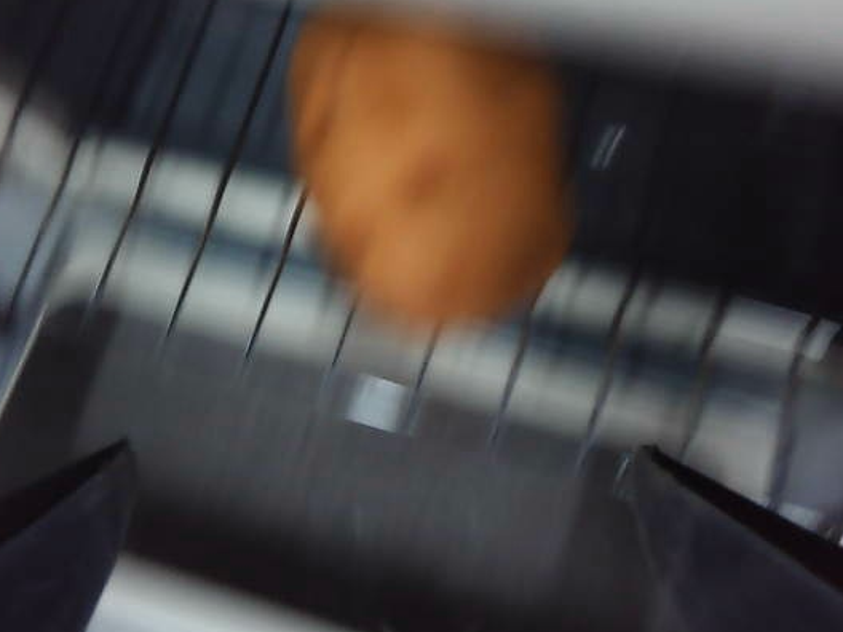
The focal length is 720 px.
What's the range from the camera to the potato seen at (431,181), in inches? The depth is 5.8 in.
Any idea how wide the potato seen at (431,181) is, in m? About 0.060 m across.
